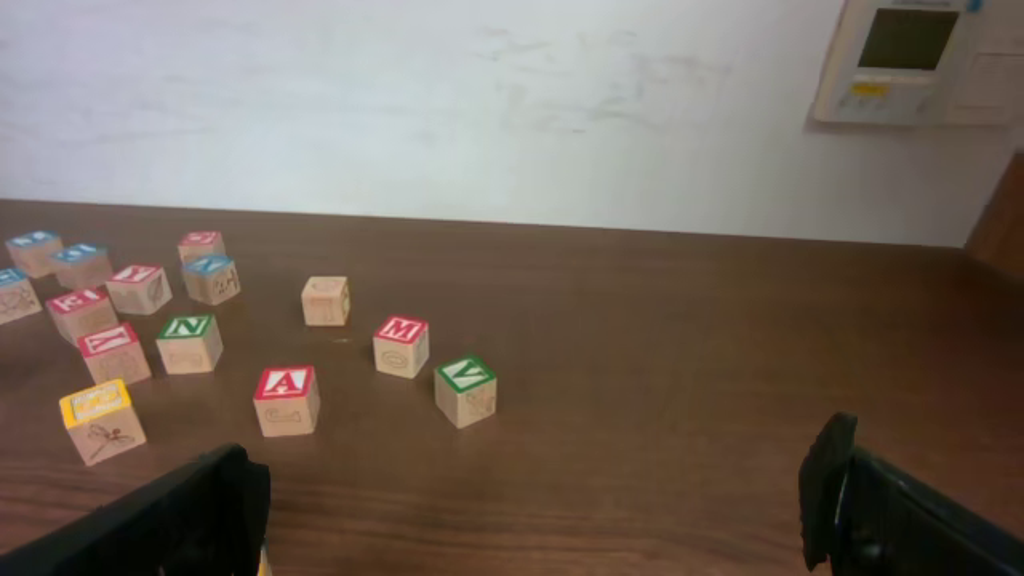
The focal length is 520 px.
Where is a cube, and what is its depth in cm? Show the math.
Location: (101, 421)
Opposite edges: (89, 389), (115, 454)
Apparent size = √((115 − 89)² + (454 − 389)²) = 70 px
Real size ≈ 4.1 cm
Depth = focal length × real size / apparent size = 520 × 4.1 / 70 = 30.5 cm
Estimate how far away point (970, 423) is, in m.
0.363
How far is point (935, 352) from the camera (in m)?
0.435
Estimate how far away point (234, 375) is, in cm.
36.7
